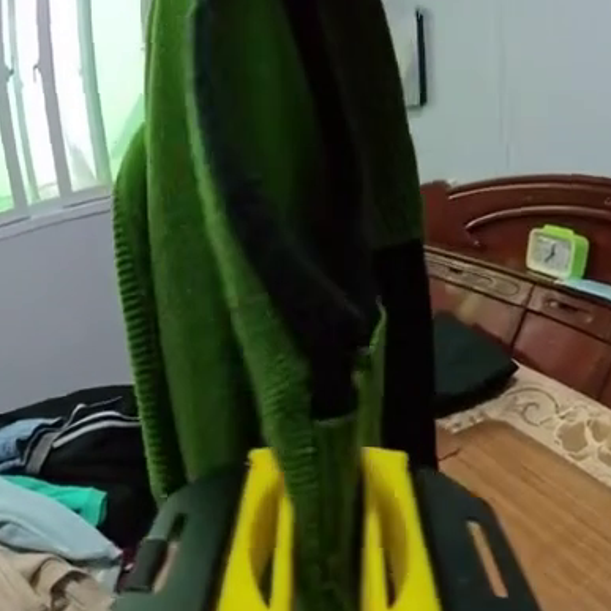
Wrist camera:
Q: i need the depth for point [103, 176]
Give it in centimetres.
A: 204.9 cm.
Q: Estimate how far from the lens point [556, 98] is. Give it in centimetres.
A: Point [556, 98] sits about 127.0 cm away.
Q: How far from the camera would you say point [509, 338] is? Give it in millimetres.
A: Around 1333 mm.
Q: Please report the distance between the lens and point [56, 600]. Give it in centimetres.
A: Close to 44.9 cm.
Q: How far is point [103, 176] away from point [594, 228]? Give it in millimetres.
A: Approximately 2021 mm.
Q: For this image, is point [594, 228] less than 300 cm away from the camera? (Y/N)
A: Y
